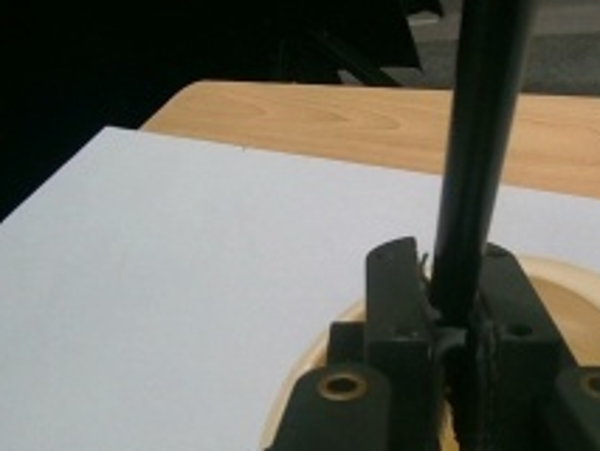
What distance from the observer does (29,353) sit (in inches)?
15.34

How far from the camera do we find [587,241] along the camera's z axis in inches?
10.02

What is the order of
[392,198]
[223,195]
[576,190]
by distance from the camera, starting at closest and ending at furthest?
[576,190]
[392,198]
[223,195]

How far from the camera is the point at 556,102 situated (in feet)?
1.18

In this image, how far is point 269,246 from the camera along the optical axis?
356 millimetres

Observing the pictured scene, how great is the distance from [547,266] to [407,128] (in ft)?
0.94

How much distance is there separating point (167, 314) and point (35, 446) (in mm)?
93

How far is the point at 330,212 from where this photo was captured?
351 millimetres

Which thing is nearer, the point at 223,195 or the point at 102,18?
the point at 223,195

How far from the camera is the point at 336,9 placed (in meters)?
1.39

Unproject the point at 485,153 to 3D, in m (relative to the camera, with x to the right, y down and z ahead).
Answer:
(0.022, -0.009, 0.072)

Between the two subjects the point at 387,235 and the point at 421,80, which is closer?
the point at 387,235

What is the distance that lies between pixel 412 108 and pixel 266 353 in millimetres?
215

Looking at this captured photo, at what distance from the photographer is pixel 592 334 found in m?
0.13

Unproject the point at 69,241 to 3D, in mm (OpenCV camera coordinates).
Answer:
(-164, 12, 465)

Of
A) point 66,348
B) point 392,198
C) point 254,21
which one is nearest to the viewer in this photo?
point 392,198

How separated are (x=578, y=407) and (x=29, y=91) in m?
1.16

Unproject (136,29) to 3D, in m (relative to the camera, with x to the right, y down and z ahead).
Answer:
(-0.305, -0.372, 1.244)

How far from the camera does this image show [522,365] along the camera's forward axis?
0.07 meters

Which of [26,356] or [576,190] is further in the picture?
[26,356]

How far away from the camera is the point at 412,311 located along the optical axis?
83 millimetres

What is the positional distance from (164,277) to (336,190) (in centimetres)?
11.6
